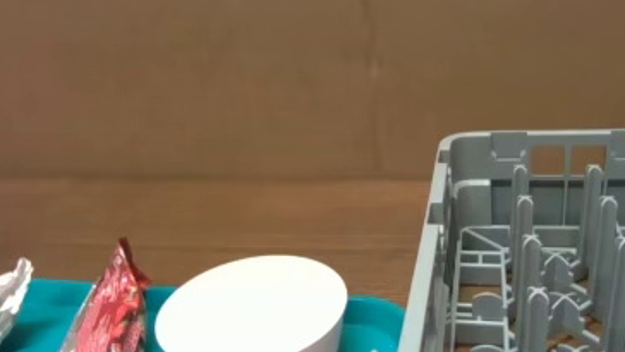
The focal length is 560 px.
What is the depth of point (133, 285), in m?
0.393
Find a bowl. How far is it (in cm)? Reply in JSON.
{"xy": [253, 330], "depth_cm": 37.2}
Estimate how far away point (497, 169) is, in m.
0.458
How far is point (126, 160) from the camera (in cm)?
69.7
